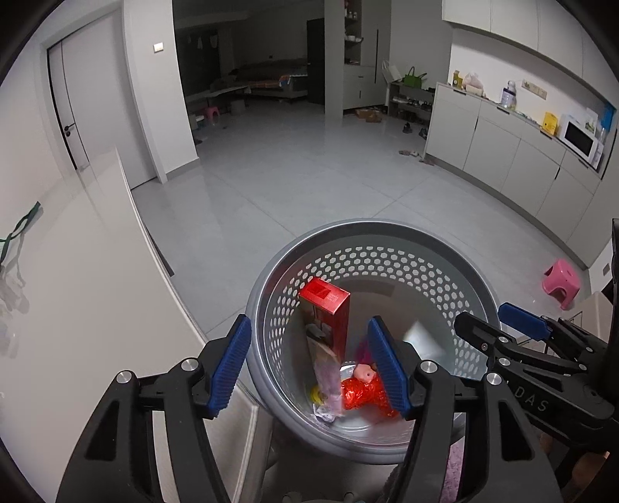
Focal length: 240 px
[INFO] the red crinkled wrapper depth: 0.3 m.
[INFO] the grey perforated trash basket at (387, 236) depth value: 0.3 m.
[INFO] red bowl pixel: Not found.
